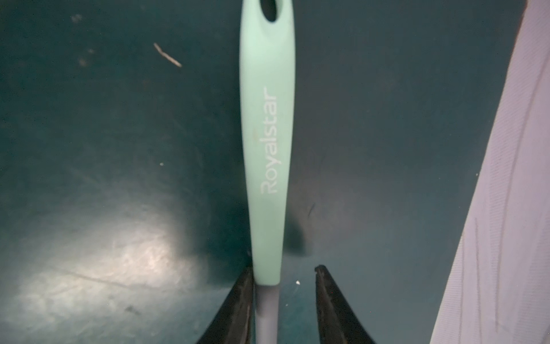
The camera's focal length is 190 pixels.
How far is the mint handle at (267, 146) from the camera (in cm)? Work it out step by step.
True span ≈ 9.3 cm
Edges: (267, 19), (267, 285)
Apparent span = 285 − 19 = 266 px
Distance from the camera = focal length × true span ÷ apparent span = 190 × 9.3 ÷ 266 = 6.6 cm
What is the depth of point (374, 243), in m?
0.117
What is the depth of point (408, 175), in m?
0.110
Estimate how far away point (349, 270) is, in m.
0.117
